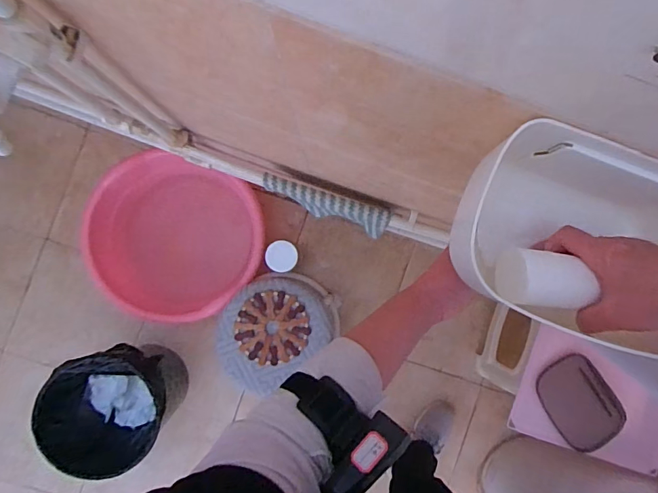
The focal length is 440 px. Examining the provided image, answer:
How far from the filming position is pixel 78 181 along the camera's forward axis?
1.171 meters

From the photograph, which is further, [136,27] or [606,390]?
[606,390]

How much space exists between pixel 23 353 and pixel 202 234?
0.513 meters

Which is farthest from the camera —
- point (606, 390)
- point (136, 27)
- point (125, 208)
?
point (125, 208)

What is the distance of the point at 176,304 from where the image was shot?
1.273 meters

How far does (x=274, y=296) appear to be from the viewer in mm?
962

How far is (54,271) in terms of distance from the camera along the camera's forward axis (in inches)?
45.66

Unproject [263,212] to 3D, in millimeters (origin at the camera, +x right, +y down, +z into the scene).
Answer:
(-160, -86, 1131)

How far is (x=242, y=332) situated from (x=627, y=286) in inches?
31.44

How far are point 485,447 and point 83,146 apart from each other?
1283 mm

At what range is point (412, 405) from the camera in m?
1.112

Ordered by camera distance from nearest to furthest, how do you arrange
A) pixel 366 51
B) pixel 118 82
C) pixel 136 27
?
pixel 366 51, pixel 136 27, pixel 118 82

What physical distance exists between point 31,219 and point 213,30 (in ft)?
3.350

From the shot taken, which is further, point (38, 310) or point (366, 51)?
point (38, 310)

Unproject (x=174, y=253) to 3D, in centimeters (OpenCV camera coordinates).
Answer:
(-40.6, 1.9, 121.6)

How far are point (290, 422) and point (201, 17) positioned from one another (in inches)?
12.48

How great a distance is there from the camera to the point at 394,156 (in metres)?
0.500

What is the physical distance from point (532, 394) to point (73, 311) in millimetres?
1097

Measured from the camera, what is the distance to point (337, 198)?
807 millimetres

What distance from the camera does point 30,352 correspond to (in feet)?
3.826

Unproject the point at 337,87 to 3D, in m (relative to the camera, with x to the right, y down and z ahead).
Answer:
(0.009, -0.136, 0.377)

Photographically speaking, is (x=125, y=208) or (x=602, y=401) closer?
(x=602, y=401)

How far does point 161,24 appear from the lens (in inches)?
15.11
